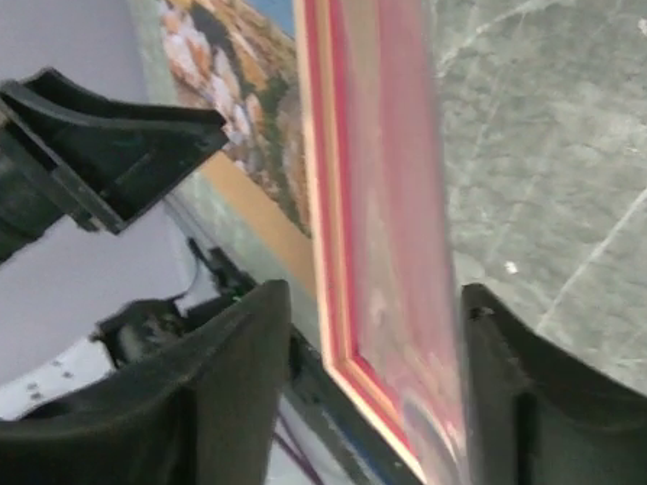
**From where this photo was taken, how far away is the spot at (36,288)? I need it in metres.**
0.887

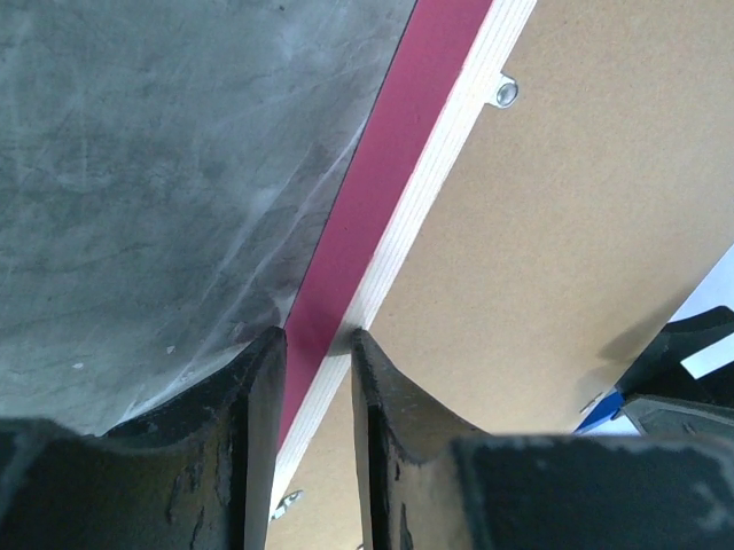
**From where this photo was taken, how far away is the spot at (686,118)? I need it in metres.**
0.200

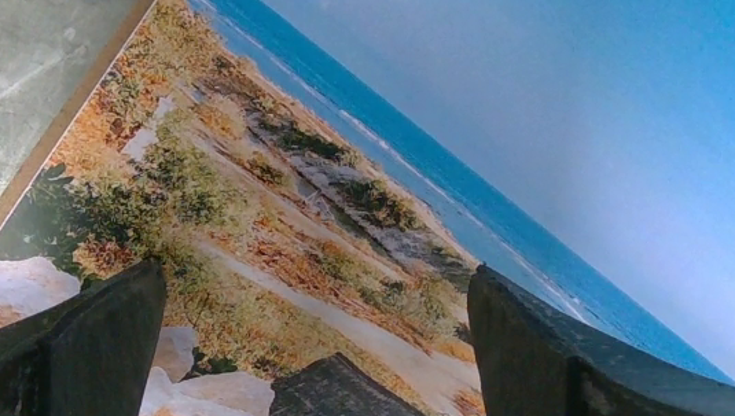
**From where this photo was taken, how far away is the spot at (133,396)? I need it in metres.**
0.126

